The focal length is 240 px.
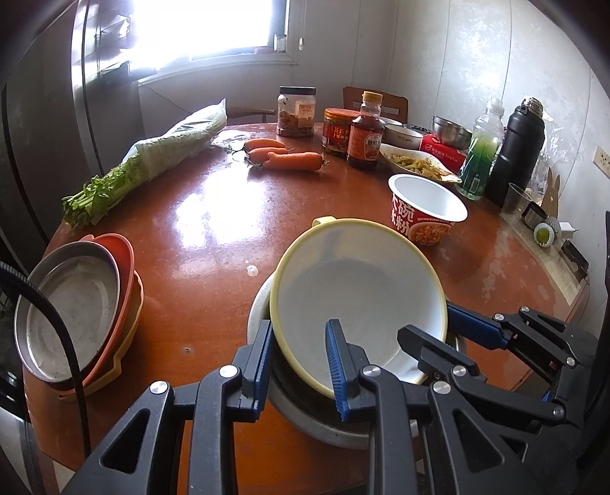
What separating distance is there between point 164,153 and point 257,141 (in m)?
0.18

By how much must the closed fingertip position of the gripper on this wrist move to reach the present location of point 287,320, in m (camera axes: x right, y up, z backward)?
(-0.009, 0.004, -0.001)

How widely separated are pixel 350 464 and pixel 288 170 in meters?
0.41

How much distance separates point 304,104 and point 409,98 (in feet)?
3.37

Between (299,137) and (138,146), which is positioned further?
(299,137)

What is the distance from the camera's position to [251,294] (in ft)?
0.66

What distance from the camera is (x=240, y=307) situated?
7.51 inches

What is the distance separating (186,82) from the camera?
87.5 centimetres

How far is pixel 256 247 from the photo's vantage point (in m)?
0.24

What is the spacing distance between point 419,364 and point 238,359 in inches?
3.61

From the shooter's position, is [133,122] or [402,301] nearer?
[402,301]

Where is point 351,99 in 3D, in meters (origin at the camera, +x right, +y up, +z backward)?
(0.263, 0.911, -1.017)

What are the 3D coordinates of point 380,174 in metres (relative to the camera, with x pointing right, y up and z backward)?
(0.148, 0.174, -0.405)

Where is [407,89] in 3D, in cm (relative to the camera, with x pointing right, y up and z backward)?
(62.5, 106.1, -99.7)

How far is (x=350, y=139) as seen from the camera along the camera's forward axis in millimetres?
386

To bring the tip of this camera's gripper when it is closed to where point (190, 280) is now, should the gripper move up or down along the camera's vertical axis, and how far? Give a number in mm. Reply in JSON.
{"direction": "up", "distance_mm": 21}

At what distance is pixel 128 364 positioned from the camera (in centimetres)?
14.0

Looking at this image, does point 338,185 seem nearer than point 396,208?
No

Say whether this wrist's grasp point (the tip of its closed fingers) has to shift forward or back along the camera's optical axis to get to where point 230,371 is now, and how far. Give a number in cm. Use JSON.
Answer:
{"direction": "back", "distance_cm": 5.2}

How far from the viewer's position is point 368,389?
7.3 centimetres

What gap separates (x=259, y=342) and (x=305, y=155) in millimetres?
340

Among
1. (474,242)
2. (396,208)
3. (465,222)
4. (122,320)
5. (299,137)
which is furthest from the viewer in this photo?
(299,137)

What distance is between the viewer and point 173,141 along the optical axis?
330mm

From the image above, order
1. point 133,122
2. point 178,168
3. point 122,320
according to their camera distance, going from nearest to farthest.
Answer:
point 122,320 < point 178,168 < point 133,122

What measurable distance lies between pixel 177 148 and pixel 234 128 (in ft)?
1.08

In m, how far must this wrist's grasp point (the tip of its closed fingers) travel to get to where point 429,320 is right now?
0.09

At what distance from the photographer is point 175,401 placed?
6.4cm
